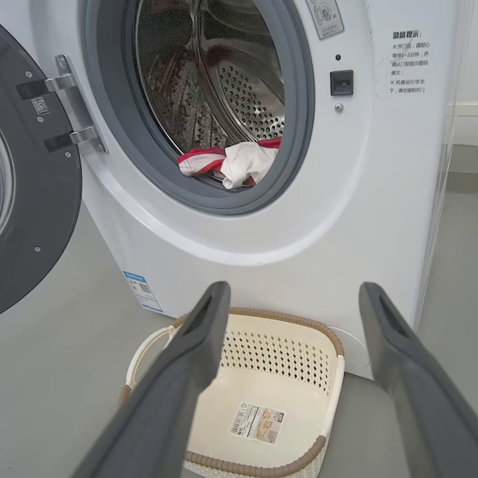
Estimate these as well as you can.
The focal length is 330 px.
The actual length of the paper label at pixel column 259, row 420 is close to 8.4 cm.
